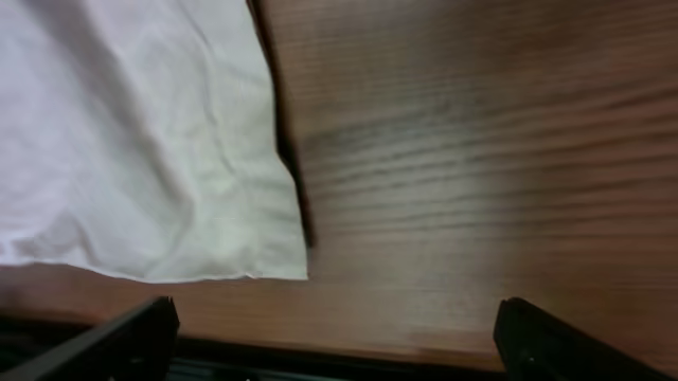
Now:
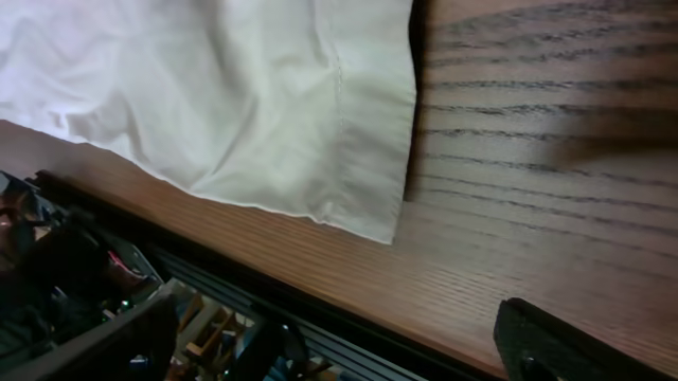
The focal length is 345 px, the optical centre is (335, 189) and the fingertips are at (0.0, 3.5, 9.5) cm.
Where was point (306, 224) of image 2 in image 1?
[247, 284]
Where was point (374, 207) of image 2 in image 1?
[290, 256]
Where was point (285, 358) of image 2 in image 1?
out of view
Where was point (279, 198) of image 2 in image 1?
[221, 267]
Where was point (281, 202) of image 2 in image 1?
[223, 269]
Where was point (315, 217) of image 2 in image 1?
[251, 274]
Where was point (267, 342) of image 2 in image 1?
out of view
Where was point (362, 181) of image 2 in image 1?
[277, 240]
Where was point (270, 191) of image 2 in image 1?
[213, 263]
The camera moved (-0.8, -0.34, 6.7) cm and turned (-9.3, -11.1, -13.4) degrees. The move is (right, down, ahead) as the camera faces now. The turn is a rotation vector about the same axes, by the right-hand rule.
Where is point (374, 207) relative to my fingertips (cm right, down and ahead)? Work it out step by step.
Same point in image 1: (290, 256)
Lens distortion: small
With the camera's turn undone = (290, 256) rotated by (9.3, 11.1, 13.4) degrees = (349, 195)
Shift in x = 349 − 374 = -25 px
Pixels from centre = 349 − 335 = 14 px
Depth = (focal length × move right − pixels from centre × move ahead) ÷ shift = (345 × (-0.8) − 14 × 6.7) ÷ (-25) = (-276 − 93.8) ÷ (-25) = -369.8 ÷ (-25) = 14.8 cm
Right of the camera = (x − centre x) × depth ÷ focal length = (374 − 335) × 14.8 ÷ 345 = 1.7 cm
Down from the camera = (y − centre y) × depth ÷ focal length = (207 − 189) × 14.8 ÷ 345 = 0.8 cm
Offset = (right, down, depth) − fingertips = (1.7, 0.8, 14.8) − (0.0, 3.5, 9.5) = (1.7, -2.7, 5.3) cm
Is that point where the fingertips would close? no
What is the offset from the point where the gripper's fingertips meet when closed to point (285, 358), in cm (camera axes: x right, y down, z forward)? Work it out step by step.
Same point in image 1: out of view, so can't triangulate
Depth by eye ≈ 28.9 cm
Right of the camera ≈ -4.3 cm
Down from the camera ≈ 14.3 cm
Offset = (right, down, depth) − fingertips = (-4.3, 14.3, 28.9) − (0.0, 3.5, 9.5) = (-4.3, 10.8, 19.4) cm
Is that point where the fingertips would close? no
